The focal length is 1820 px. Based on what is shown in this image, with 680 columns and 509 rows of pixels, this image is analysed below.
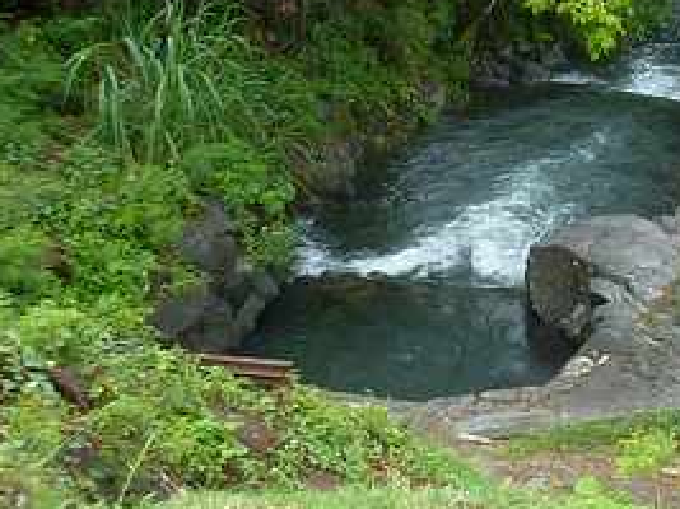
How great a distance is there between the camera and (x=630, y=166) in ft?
57.3

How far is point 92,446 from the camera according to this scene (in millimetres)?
7062

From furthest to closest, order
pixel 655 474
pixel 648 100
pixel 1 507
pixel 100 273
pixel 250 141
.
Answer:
pixel 648 100
pixel 250 141
pixel 100 273
pixel 655 474
pixel 1 507

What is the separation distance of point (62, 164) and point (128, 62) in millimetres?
2228

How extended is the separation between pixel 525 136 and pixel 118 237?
21.0ft

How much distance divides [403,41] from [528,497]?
37.8 feet

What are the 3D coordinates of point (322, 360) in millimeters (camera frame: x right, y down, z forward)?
(-112, 734, 12889)

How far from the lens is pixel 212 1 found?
16.9 meters

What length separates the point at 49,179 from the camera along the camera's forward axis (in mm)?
13089

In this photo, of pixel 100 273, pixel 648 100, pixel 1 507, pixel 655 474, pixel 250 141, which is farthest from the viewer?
pixel 648 100

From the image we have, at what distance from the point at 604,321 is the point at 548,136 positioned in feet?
22.1

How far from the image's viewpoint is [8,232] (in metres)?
11.9

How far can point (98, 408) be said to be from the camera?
24.5 ft

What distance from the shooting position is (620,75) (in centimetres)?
2128

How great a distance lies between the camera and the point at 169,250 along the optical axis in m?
13.1

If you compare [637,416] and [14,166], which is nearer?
[637,416]

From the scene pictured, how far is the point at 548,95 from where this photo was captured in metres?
19.9

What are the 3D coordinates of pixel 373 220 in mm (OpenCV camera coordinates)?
(292, -296, 15895)

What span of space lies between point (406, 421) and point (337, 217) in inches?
244

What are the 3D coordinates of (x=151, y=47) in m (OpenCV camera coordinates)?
(-1.51, -1.71, 15.42)

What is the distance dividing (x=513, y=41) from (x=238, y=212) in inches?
300

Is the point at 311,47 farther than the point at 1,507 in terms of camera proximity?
Yes

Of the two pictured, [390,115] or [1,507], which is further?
[390,115]
